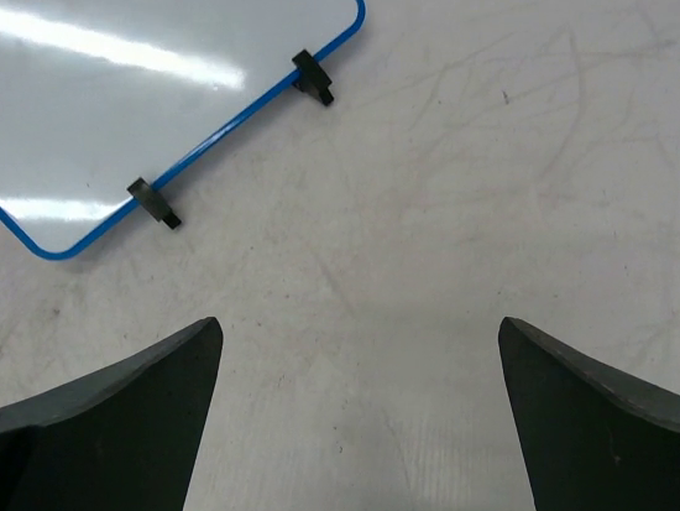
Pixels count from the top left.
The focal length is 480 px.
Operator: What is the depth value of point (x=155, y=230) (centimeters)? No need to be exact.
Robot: approx. 37 cm
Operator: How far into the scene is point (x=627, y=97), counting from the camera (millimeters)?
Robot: approx. 328 mm
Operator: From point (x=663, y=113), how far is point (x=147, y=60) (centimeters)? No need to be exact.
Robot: approx. 36 cm
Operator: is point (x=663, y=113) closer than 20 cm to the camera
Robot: no
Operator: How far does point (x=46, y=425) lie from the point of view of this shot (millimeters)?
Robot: approx. 72 mm
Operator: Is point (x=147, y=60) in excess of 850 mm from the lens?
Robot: no
